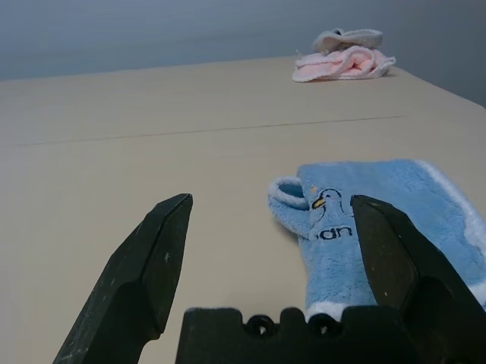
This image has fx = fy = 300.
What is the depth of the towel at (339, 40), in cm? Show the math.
Actual span ≈ 14.7 cm
Endpoints: (312, 44), (382, 34)
Span in the image = √((382 − 312)² + (44 − 34)²) = 71 px
Depth = focal length × actual span ÷ span in the image = 300 × 14.7 ÷ 71 = 62.1 cm
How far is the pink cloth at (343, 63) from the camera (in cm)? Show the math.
Actual span ≈ 20.5 cm
Endpoints: (295, 65), (395, 61)
Span in the image = √((395 − 295)² + (65 − 61)²) = 100 px
Depth = focal length × actual span ÷ span in the image = 300 × 20.5 ÷ 100 = 61.5 cm
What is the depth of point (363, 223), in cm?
11.1
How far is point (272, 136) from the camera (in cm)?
41.0
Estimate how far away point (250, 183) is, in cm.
30.8
